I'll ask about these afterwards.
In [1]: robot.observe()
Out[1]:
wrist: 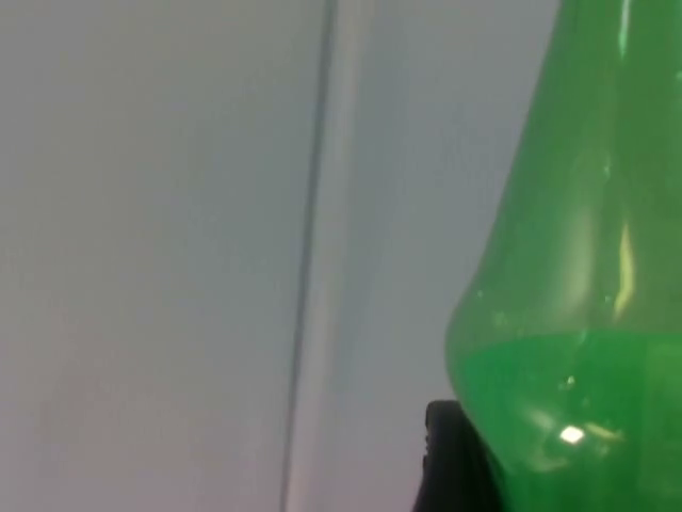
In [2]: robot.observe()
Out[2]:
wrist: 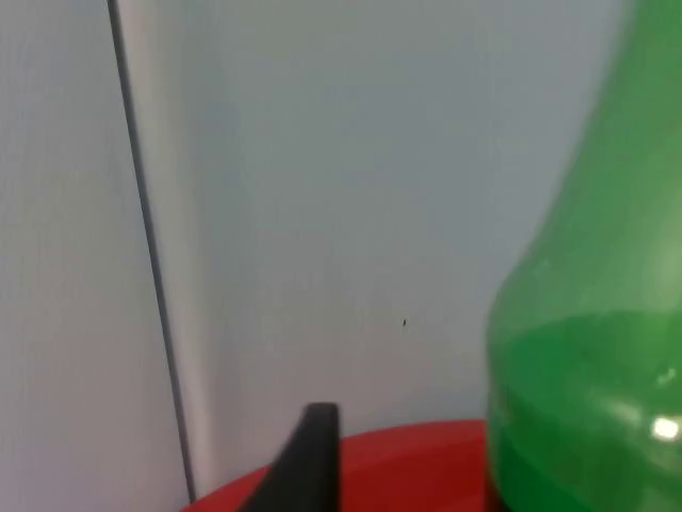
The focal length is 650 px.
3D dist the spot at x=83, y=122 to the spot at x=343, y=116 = 95 mm.
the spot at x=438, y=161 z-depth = 286 mm.
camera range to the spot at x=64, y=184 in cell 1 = 346 mm.
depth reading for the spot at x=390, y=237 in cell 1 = 395 mm.
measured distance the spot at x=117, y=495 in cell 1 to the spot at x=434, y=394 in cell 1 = 211 mm.
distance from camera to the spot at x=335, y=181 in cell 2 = 262 mm.
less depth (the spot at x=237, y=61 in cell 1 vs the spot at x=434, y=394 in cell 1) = The spot at x=237, y=61 in cell 1.
